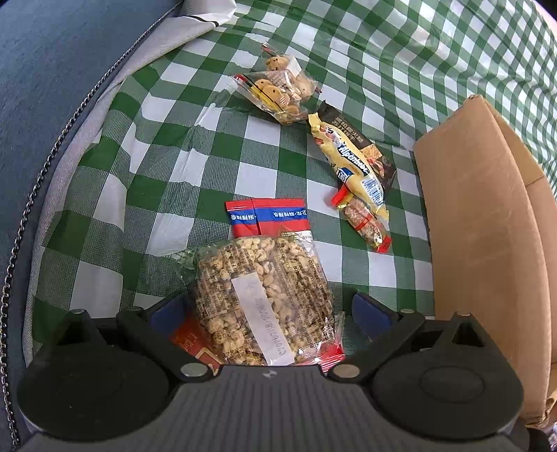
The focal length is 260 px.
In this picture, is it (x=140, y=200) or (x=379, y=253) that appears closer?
(x=140, y=200)

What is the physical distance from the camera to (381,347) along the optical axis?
0.071 metres

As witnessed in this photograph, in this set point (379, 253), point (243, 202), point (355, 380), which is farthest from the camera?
point (379, 253)

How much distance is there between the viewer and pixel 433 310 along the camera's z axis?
0.226 metres

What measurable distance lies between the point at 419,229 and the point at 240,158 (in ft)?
0.688

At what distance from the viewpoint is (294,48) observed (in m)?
0.299

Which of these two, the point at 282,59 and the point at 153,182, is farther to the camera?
the point at 282,59

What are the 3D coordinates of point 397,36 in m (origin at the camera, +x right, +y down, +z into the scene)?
(0.220, -0.344, 0.318)

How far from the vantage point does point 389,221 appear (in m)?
0.249

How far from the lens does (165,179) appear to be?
0.609 feet

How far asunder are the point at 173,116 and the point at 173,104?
19 millimetres

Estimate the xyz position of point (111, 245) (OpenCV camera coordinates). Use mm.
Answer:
(-98, 8, 136)

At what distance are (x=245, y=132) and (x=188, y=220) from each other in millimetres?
101

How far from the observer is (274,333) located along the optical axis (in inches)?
4.90

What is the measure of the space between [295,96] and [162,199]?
144mm

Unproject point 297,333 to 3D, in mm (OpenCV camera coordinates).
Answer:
(13, 53, 127)

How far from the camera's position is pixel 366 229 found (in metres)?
0.221

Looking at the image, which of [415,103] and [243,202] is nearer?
[243,202]

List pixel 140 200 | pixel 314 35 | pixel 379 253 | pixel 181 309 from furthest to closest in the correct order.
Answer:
pixel 314 35 → pixel 379 253 → pixel 140 200 → pixel 181 309

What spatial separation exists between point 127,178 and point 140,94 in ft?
0.313

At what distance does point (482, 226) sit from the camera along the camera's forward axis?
7.32 inches

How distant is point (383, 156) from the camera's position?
0.261 metres

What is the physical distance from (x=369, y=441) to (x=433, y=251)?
267mm
